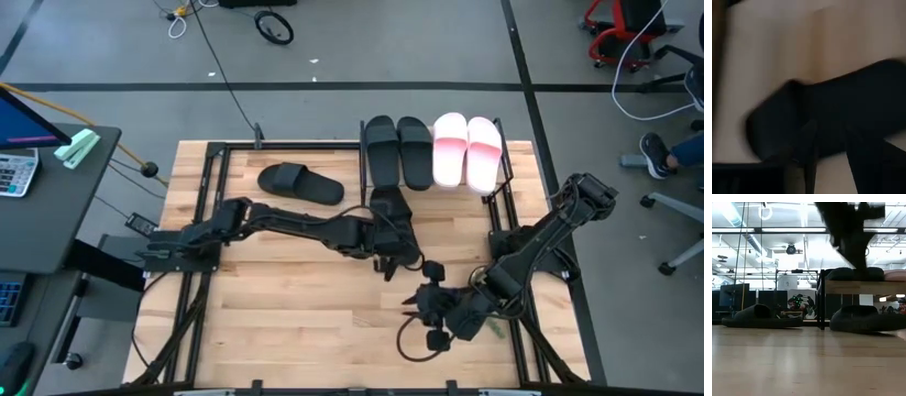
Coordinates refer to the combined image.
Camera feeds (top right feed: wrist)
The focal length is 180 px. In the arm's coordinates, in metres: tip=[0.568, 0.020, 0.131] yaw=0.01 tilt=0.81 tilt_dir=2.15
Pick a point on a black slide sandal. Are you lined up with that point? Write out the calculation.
Black slide sandal: pixel (857, 112)
Spot straight below the gripper: (874, 141)
Offset right in the image ≈ -0.013 m
Offset up in the image ≈ 0.034 m
Image right, in the arm's axes = (cos(yaw), sin(yaw)) = (cos(0.01), sin(0.01)) = (1.000, 0.010)
Image up, in the arm's axes = (-sin(yaw), cos(yaw)) = (-0.010, 1.000)
Move = offset right · image right + offset up · image up = -0.013 · (1.000, 0.010) + 0.034 · (-0.010, 1.000) = (-0.013, 0.034) m
Goal = tip + move = (0.568, 0.020) + (-0.013, 0.034) = (0.555, 0.054) m
Length of the move = √((-0.013)² + 0.034²) = 0.036 m
Lined up (within 0.02 m)? 0.036 ≥ 0.02, so no
